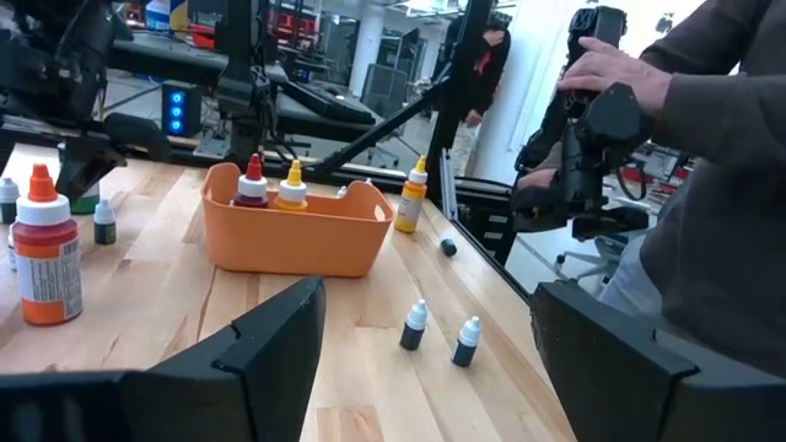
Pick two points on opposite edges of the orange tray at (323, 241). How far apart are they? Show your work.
True size ≈ 18.7 cm
Edges: (204, 213), (383, 238)
Size in the image = √((383 - 204)² + (238 - 213)²) = 181 px
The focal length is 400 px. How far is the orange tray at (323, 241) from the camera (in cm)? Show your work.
Distance = focal length × true size / size in the image = 400 × 18.7 / 181 = 41.3 cm
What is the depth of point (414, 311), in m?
0.38
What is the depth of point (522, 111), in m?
3.31
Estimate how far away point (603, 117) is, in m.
0.34
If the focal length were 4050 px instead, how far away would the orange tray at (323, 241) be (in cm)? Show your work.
Distance = focal length × true size / size in the image = 4050 × 18.7 / 181 = 418.4 cm
